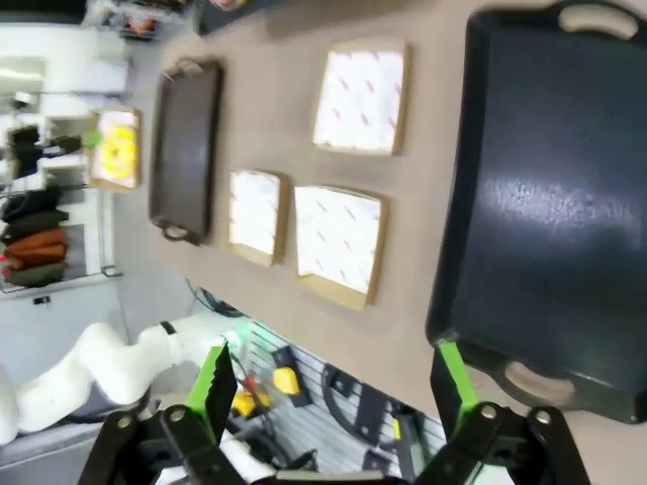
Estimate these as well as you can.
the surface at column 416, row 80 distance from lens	39.5 centimetres
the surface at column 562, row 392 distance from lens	31.1 centimetres
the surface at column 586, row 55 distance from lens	25.8 centimetres
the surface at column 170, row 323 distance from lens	86.6 centimetres
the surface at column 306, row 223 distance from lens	50.3 centimetres
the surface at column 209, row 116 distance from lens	64.7 centimetres
